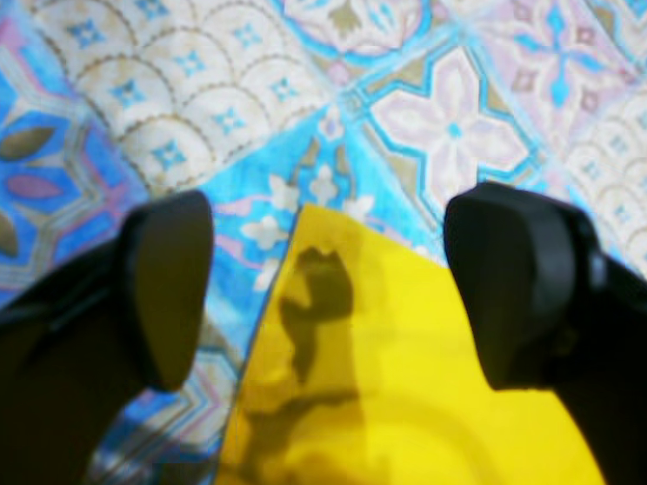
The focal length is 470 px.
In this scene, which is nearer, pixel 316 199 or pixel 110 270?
pixel 110 270

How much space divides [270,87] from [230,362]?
0.113 m

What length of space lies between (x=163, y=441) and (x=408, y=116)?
0.165 meters

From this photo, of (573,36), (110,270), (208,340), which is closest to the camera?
(110,270)

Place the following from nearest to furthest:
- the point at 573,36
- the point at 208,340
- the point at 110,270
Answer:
the point at 110,270, the point at 208,340, the point at 573,36

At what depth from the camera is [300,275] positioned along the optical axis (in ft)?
0.612

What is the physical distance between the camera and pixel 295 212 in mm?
192

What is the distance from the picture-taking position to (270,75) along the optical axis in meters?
0.204

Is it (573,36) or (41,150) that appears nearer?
(41,150)

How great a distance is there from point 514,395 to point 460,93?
0.142 meters

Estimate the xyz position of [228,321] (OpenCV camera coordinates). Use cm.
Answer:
(-3.5, 2.9, 17.6)

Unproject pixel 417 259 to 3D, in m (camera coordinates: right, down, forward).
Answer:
(0.041, 0.007, 0.200)

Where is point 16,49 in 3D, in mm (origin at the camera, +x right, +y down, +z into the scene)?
(-111, -71, 181)

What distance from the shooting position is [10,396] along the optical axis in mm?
61

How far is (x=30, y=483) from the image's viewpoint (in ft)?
0.214

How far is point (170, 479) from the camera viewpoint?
0.159 meters

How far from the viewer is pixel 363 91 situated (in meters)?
0.213

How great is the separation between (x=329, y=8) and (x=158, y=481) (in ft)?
0.673

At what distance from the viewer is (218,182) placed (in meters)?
0.187

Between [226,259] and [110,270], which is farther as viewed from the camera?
[226,259]

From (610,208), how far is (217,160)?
0.195m

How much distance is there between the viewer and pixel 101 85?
185 mm

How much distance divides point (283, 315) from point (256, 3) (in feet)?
0.448
